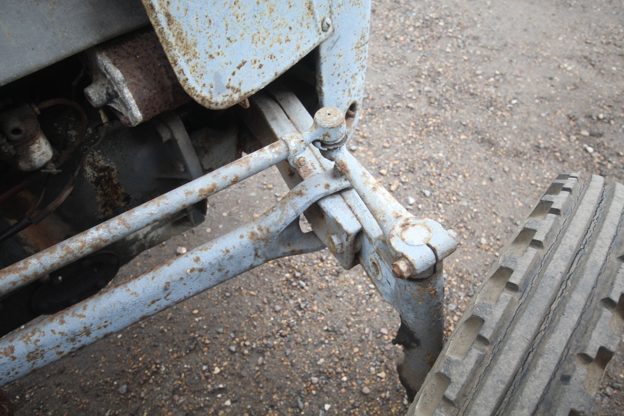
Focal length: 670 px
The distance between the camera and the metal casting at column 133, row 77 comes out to 38.3 inches.
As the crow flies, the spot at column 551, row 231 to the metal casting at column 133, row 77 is 28.1 inches.
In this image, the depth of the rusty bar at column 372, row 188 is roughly 38.6 inches.
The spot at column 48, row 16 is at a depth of 33.9 inches.
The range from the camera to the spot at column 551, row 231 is 44.2 inches.
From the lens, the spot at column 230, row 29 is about 37.9 inches away.
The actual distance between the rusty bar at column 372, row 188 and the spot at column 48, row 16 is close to 19.4 inches.
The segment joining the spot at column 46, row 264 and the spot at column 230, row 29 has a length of 16.4 inches.
